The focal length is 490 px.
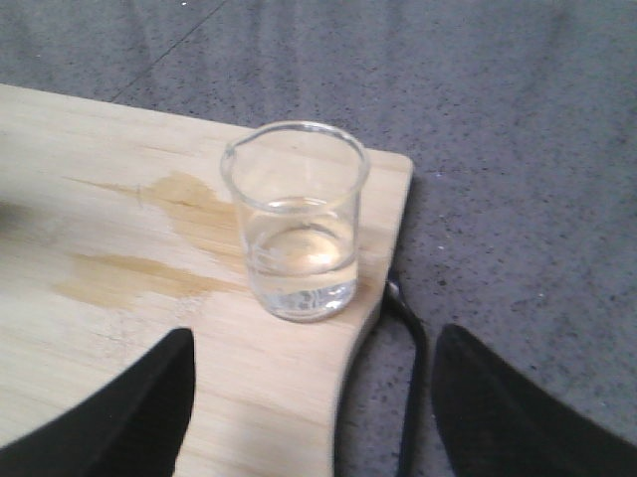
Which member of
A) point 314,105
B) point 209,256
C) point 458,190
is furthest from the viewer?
point 314,105

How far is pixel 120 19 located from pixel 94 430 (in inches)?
17.82

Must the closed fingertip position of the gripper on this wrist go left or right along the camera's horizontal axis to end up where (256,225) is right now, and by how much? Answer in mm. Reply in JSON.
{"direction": "left", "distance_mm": 22}

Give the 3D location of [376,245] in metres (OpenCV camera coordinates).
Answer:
(0.024, 0.008, 0.215)

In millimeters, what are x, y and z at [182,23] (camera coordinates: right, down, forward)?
(-124, -182, 437)

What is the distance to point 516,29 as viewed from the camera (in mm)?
431

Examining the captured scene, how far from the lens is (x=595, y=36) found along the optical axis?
16.56 inches

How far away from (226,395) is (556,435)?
0.117m

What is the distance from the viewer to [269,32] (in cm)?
42.6

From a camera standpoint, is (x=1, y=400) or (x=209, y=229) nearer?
(x=1, y=400)

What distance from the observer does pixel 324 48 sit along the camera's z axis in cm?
40.3

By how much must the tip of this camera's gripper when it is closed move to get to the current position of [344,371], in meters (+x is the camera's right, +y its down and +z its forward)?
(0.007, 0.019, 0.055)

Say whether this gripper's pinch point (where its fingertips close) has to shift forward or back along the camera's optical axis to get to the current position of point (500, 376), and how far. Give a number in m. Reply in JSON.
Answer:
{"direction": "back", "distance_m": 0.027}

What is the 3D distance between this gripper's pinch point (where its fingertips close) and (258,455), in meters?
0.054

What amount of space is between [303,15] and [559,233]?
317mm

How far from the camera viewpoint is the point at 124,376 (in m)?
0.089

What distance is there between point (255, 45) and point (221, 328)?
0.961ft

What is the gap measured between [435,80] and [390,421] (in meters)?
0.265

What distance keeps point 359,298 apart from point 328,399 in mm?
45

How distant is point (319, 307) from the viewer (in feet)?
0.599

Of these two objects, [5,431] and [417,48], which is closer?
[5,431]

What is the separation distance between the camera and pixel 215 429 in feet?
0.512

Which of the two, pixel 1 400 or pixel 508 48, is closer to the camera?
pixel 1 400

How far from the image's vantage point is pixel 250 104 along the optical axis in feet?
1.108

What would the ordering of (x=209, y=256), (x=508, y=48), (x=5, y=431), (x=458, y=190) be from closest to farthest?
(x=5, y=431) → (x=209, y=256) → (x=458, y=190) → (x=508, y=48)

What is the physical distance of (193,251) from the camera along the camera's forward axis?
212mm

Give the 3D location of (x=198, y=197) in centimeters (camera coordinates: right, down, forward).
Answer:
(-6.0, -1.5, 23.9)
